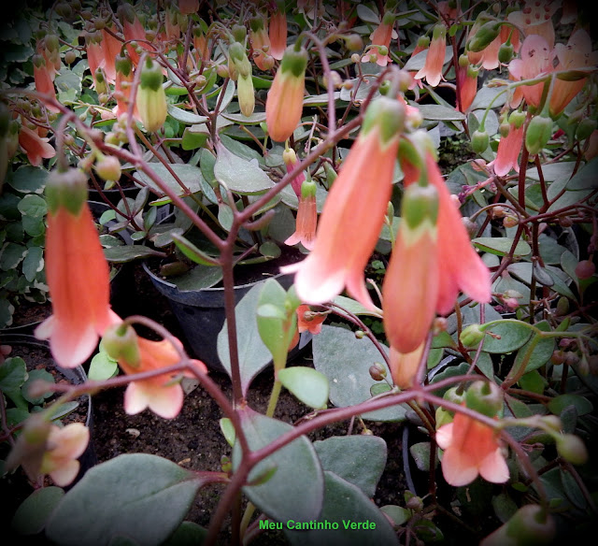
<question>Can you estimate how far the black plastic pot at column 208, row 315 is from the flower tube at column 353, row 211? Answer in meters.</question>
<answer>roughly 0.121m</answer>
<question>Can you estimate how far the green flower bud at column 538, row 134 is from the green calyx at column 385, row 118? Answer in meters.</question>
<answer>roughly 0.057m</answer>
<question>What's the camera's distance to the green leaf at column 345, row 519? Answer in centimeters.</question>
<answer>It's 11.9cm away.</answer>
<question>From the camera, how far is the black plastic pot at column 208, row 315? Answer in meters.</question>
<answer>About 0.214m.</answer>
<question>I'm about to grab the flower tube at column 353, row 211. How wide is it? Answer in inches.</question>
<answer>roughly 0.4in</answer>
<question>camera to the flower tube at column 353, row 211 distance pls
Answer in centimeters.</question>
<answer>The camera is 10.1cm from the flower tube at column 353, row 211.</answer>
